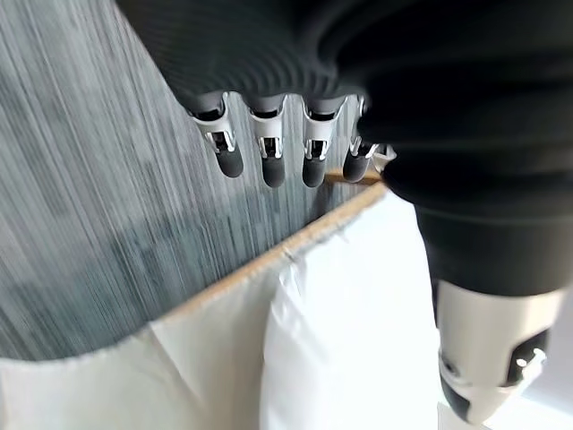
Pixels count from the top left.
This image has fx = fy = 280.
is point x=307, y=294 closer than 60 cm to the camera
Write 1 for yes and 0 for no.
1
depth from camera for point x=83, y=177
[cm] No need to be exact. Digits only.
54
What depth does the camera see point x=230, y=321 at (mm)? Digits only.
442
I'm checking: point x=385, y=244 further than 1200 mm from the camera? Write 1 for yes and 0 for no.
0
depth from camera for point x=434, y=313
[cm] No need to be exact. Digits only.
8
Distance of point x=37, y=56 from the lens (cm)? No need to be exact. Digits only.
45
